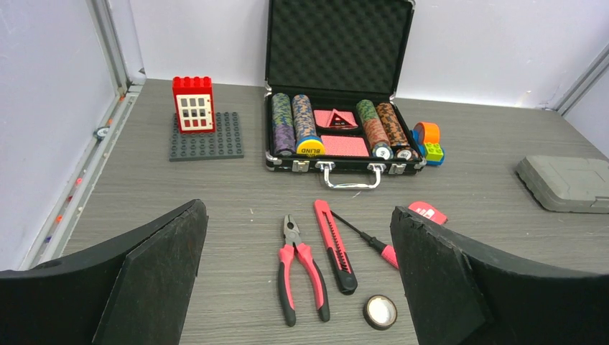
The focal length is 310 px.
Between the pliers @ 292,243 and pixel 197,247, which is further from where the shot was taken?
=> The pliers @ 292,243.
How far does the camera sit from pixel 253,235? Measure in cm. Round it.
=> ~46 cm.
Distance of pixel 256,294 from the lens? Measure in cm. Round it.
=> ~40 cm.
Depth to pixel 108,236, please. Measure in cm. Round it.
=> ~43 cm.
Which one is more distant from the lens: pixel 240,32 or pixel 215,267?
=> Pixel 240,32.
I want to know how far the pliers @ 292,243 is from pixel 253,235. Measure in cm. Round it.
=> ~6 cm.
